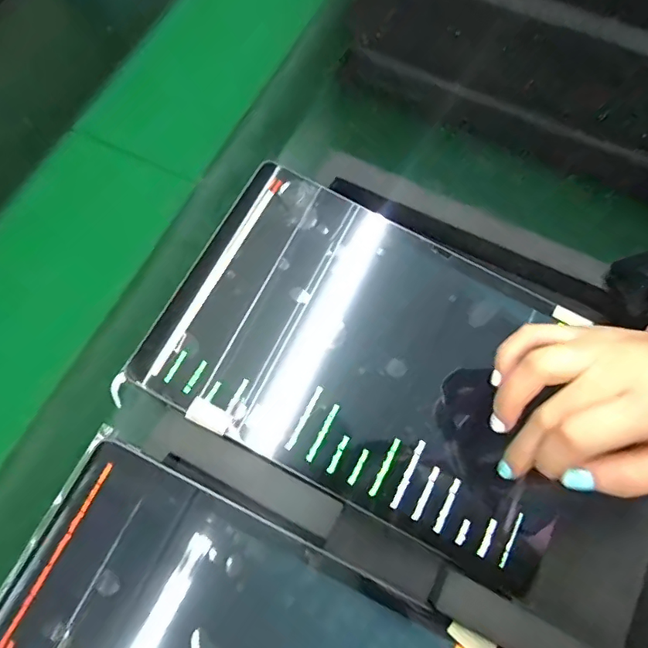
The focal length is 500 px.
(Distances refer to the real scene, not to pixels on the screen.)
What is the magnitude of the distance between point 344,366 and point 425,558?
0.113m

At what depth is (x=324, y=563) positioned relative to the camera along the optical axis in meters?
0.263

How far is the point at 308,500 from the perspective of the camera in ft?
0.897

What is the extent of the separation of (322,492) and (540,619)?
12.7 centimetres

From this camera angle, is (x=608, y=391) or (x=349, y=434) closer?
(x=608, y=391)

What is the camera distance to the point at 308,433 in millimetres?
285

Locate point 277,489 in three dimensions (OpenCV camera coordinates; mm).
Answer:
(-25, 91, 275)

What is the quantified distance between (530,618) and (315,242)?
0.240 m

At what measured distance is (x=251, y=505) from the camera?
27.1 cm

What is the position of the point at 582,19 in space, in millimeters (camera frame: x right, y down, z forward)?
(155, -182, 299)

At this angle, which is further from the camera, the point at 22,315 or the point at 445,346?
the point at 22,315

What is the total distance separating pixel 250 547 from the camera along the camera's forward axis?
0.865ft

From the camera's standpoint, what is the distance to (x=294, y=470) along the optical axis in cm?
27.8

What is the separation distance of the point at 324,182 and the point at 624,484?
0.831 feet

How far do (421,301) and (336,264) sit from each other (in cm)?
5.9

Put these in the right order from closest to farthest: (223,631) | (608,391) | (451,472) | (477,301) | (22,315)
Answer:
(608,391) < (223,631) < (451,472) < (477,301) < (22,315)

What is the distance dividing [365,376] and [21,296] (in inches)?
13.45

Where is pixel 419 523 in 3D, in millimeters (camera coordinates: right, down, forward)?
(52, 109, 274)

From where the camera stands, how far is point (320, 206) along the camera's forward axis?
0.327 m

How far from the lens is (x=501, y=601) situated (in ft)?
0.847

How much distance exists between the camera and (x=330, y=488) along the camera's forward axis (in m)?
0.277

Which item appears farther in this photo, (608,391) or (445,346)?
(445,346)

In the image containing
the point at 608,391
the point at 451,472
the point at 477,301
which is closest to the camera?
the point at 608,391
